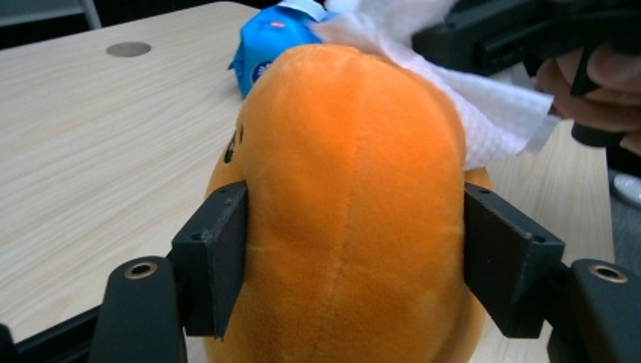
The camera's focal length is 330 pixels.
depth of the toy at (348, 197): 74 mm
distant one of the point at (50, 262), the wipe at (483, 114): the point at (50, 262)
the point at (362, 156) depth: 75 mm
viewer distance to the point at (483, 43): 106 mm
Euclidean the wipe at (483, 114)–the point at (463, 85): 12 mm
